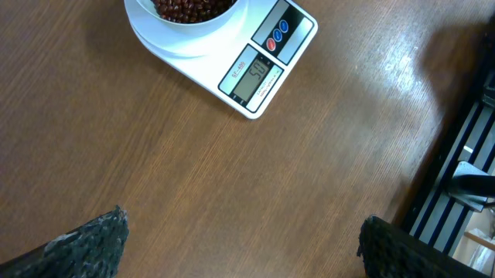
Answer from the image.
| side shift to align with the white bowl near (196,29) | Left by 2 in. |
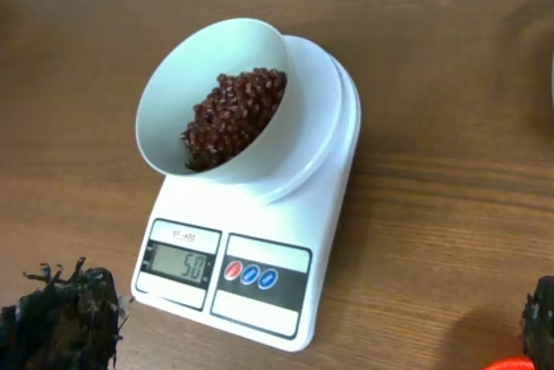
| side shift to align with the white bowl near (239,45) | Left by 3 in. |
